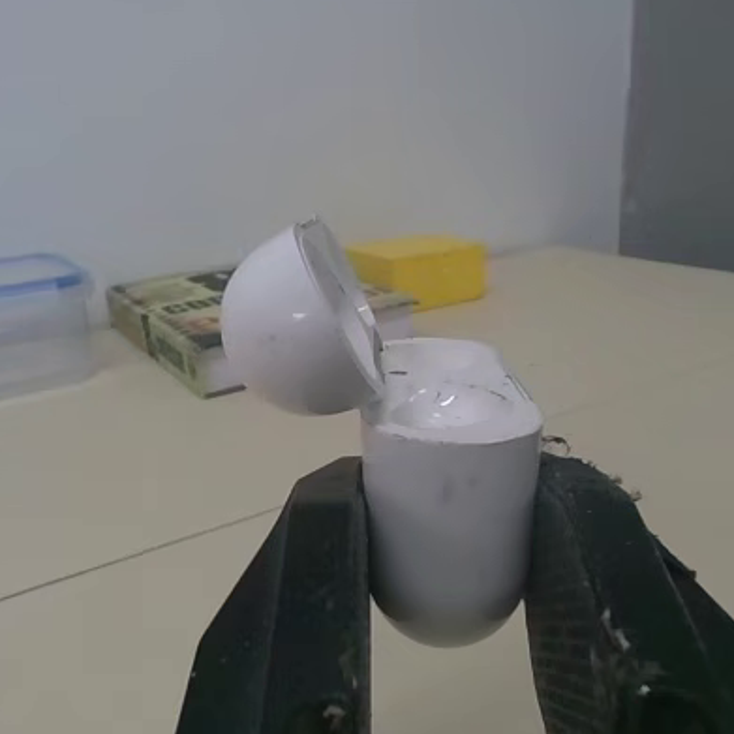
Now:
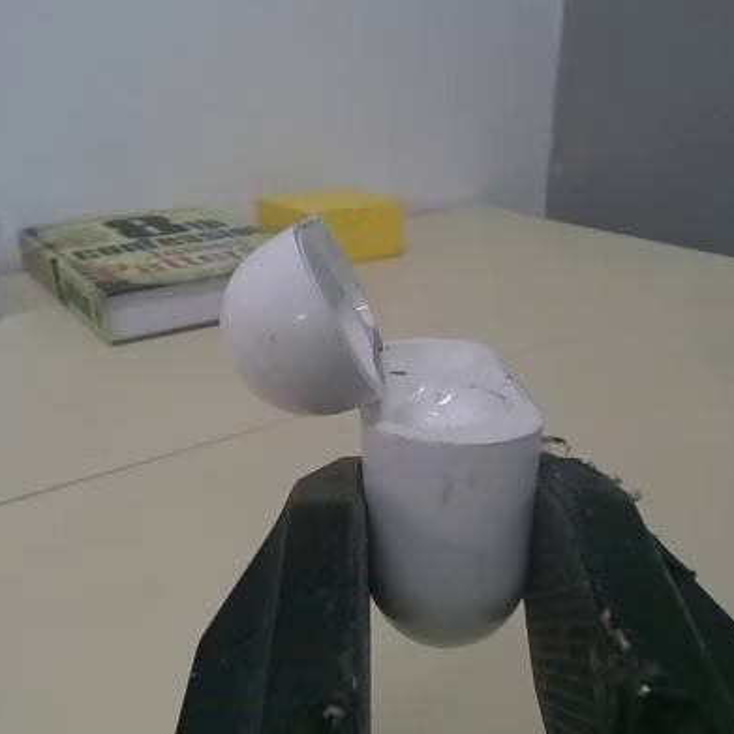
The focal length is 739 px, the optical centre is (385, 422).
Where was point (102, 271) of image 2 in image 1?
[193, 324]
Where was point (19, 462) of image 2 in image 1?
[124, 520]
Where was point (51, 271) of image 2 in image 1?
[141, 326]
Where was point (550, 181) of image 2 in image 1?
[626, 218]
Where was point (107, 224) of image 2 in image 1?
[192, 279]
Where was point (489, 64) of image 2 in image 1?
[560, 106]
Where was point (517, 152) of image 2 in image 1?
[591, 192]
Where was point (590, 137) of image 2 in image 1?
[667, 173]
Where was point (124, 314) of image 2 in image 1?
[218, 366]
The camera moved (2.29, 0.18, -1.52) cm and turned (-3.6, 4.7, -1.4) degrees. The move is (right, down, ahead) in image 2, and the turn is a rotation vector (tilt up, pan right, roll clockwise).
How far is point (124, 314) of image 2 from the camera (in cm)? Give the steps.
Same point in image 1: (218, 366)
Lens distortion: small
With the camera's turn undone = (218, 366) rotated by (3.6, -4.7, 1.4) degrees = (154, 312)
Shift in x = 154 − 124 = 30 px
Pixels from centre = 154 − 385 = -231 px
Depth = (focal length × move right − pixels from centre × move ahead) / shift = (739 × 2.29 − (-231) × (-1.52)) / 30 = (1692.31 − 351.12) / 30 = 1341.19 / 30 = 44.7 cm
